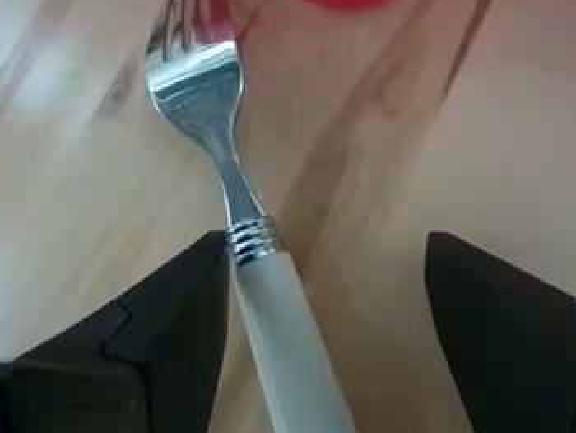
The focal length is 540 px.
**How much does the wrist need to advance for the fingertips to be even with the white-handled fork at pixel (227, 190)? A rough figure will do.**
2 centimetres

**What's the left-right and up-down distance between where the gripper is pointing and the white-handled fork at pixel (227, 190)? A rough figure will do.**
left by 2 centimetres, then up by 1 centimetre

